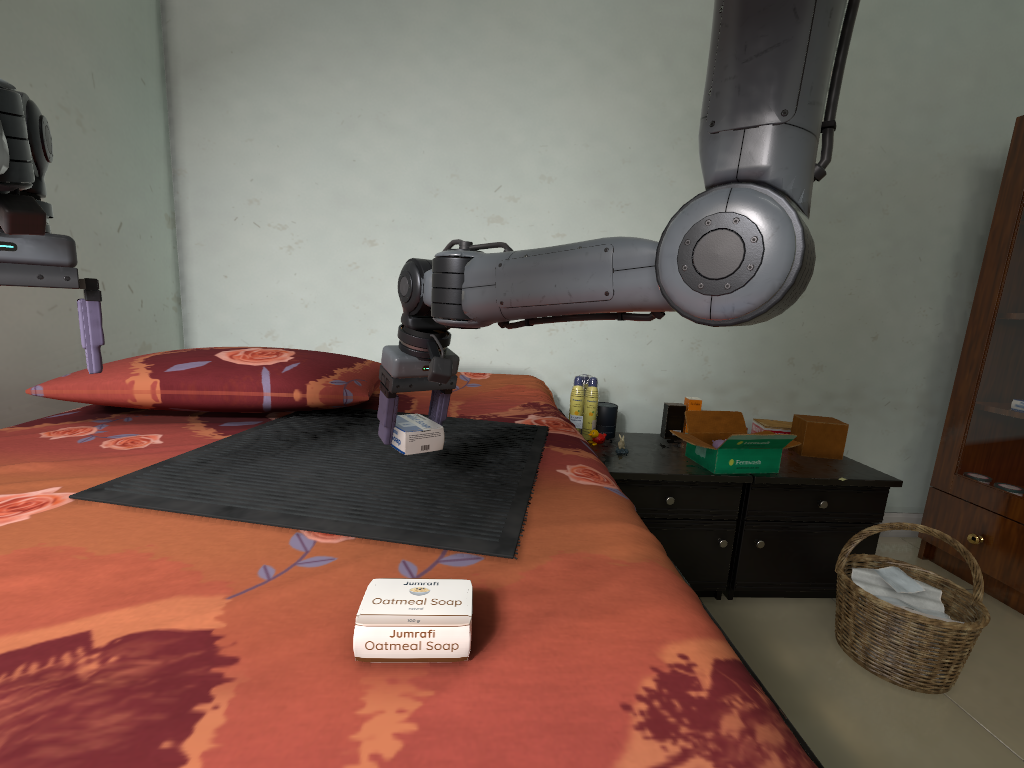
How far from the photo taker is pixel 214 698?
0.31m

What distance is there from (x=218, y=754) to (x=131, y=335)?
4.574ft

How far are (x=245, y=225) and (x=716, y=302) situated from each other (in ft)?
5.21

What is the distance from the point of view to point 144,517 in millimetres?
549

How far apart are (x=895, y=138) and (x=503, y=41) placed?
4.488ft

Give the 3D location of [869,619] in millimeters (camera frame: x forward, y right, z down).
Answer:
(1097, 866, 571)

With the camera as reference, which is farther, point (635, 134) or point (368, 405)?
point (635, 134)

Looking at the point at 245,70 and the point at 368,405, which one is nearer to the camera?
the point at 368,405

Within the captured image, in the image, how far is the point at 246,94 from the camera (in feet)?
4.57

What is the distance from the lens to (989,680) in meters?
1.11

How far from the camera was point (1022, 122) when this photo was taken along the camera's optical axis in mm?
1393

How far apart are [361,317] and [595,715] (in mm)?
1421

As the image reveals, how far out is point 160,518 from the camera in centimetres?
54.9

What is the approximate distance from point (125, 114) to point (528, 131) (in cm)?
112.9

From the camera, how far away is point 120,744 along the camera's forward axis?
280 millimetres

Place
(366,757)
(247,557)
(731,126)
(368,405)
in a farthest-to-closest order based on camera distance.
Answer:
1. (368,405)
2. (247,557)
3. (731,126)
4. (366,757)

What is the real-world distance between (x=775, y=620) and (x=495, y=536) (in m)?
1.17

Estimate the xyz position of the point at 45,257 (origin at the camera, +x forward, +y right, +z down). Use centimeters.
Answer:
(41.8, -43.1, -11.7)

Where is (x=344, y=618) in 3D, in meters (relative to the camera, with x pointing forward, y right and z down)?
(0.396, -0.147, 0.205)

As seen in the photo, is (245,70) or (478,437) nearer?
(478,437)

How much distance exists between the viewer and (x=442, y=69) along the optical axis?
1.42m

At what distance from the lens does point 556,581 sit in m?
0.47

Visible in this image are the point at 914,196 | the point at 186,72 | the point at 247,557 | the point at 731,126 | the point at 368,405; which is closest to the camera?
the point at 731,126
